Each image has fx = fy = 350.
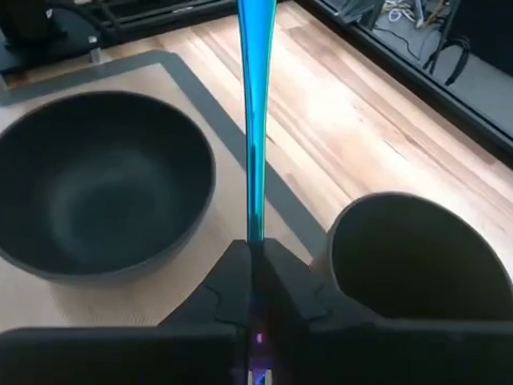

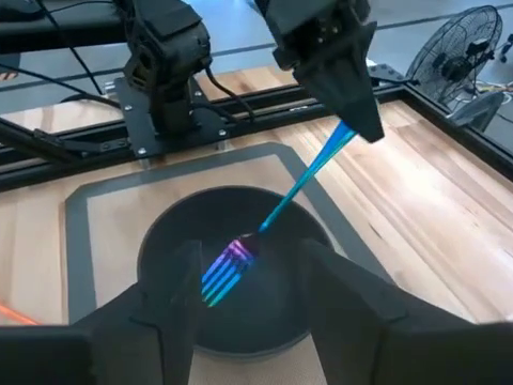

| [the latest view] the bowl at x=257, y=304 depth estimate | 30.5 centimeters |
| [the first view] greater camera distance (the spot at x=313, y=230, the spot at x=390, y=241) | The spot at x=313, y=230 |
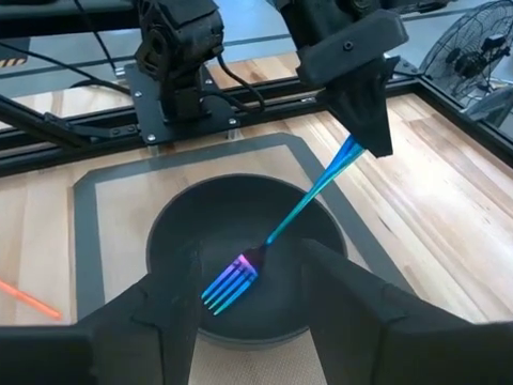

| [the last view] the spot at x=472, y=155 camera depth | 47.3 centimeters |
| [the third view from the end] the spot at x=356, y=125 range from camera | 39.0 centimeters |
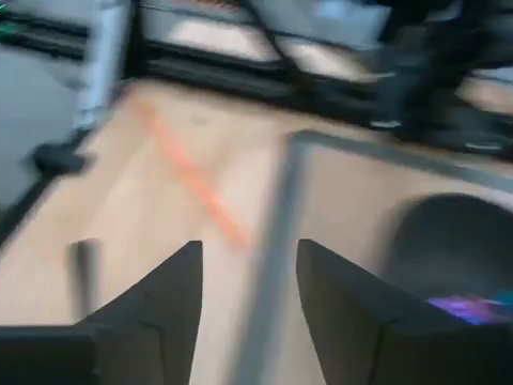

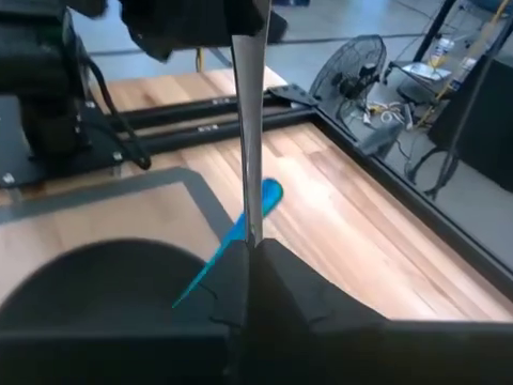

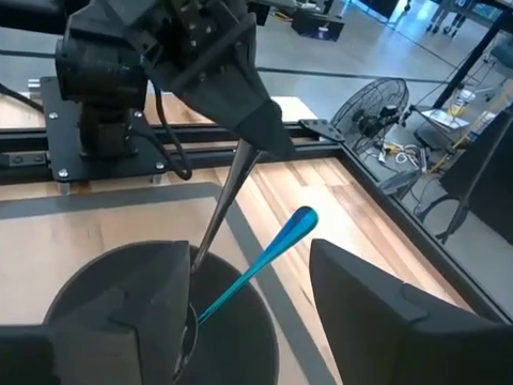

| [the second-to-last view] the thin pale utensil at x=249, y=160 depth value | 10.5 centimeters |
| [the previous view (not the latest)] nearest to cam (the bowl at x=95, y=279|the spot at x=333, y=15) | The bowl at x=95, y=279 |
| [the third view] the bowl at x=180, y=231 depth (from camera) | 29.3 centimeters |
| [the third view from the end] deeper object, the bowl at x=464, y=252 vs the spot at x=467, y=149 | The spot at x=467, y=149 |
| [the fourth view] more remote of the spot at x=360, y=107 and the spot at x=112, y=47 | The spot at x=360, y=107 |
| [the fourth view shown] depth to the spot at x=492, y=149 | 42.7 centimeters |
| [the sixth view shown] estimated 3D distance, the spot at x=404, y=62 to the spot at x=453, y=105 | 145.4 centimeters |
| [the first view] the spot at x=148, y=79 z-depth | 37.9 centimeters |
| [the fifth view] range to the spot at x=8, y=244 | 28.6 centimeters |
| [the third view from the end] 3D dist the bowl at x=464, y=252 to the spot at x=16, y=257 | 35.6 centimeters |
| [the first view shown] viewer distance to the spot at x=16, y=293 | 22.9 centimeters |
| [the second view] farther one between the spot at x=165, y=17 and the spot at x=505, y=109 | The spot at x=505, y=109 |
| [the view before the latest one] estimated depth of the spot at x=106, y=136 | 37.6 centimeters |
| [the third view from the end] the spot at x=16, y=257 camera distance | 25.7 centimeters |
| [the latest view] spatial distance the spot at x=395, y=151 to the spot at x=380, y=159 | 21.0 centimeters |
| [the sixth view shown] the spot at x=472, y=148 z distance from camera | 230.3 centimeters |
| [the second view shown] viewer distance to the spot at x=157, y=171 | 43.1 centimeters |
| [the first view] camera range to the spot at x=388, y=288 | 20.7 centimeters |
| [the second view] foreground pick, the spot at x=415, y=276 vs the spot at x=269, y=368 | The spot at x=269, y=368 |
